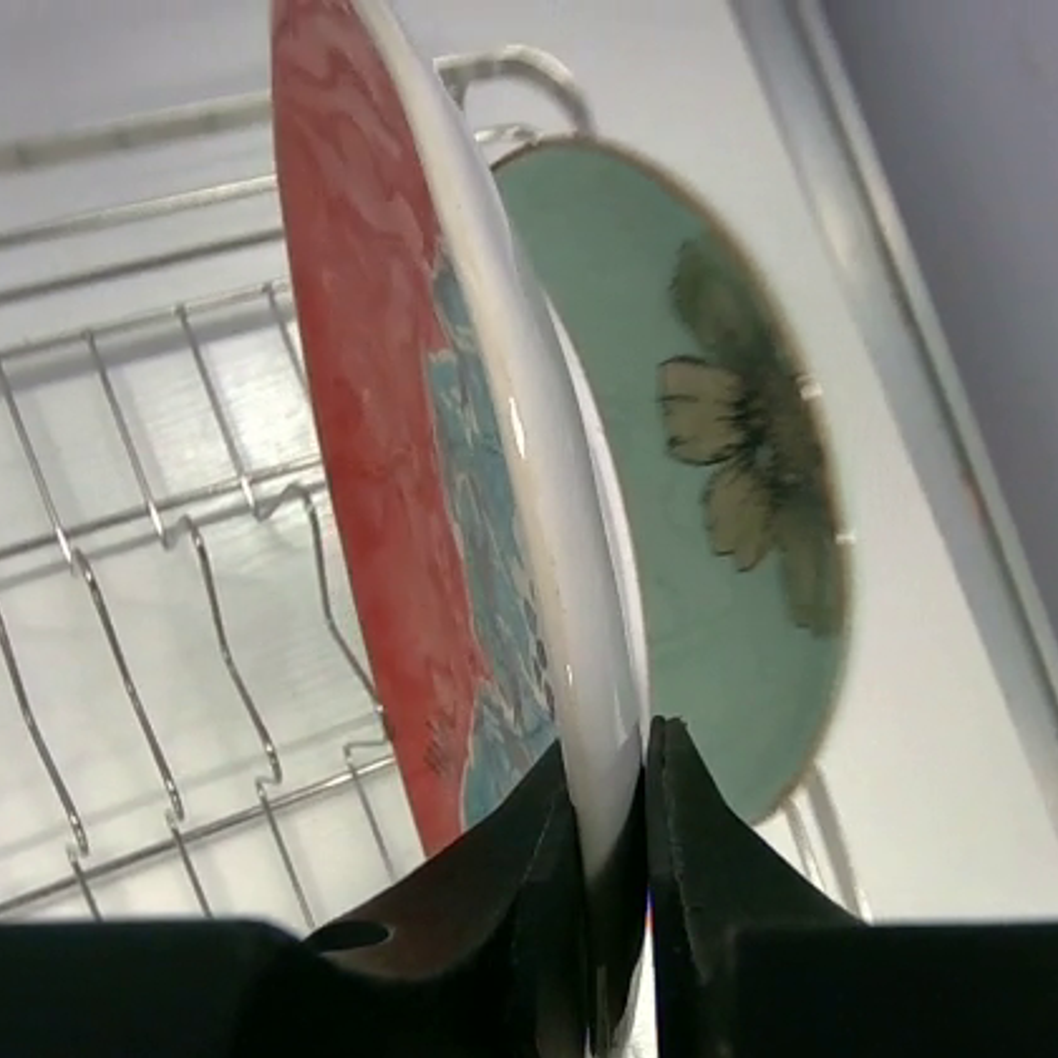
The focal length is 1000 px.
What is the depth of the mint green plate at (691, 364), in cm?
23.7
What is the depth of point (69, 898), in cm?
34.0
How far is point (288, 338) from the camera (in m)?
0.366
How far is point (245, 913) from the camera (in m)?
0.356
